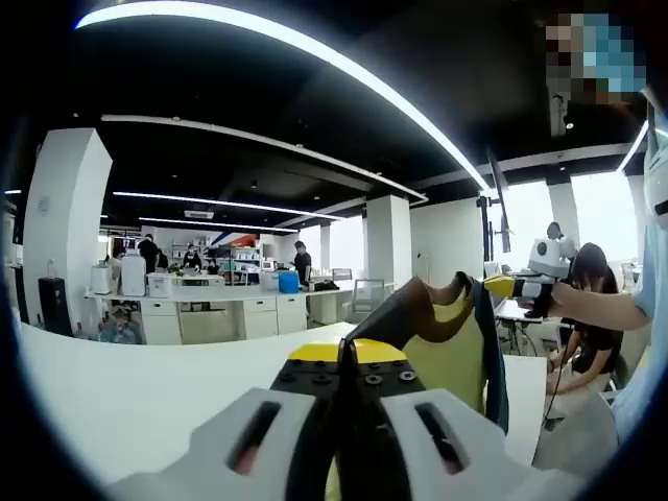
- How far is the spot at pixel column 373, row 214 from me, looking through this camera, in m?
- The photo places the spot at pixel column 373, row 214 at a depth of 4.81 metres.
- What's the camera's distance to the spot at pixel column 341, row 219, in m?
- The distance between the lens and the spot at pixel column 341, row 219 is 5.96 metres.
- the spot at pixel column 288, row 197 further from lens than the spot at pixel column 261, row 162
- yes
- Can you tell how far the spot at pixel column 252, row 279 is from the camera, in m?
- The spot at pixel column 252, row 279 has a depth from the camera of 5.50 metres.
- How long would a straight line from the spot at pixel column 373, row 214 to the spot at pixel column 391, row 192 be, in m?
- The actual distance between the spot at pixel column 373, row 214 and the spot at pixel column 391, row 192 is close to 0.64 metres.
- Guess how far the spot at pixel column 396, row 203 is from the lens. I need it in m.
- The z-distance from the camera to the spot at pixel column 396, row 203 is 4.59 metres.
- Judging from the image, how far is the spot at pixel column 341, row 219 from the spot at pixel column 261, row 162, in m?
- From the spot at pixel column 341, row 219 to the spot at pixel column 261, row 162 it is 3.13 metres.
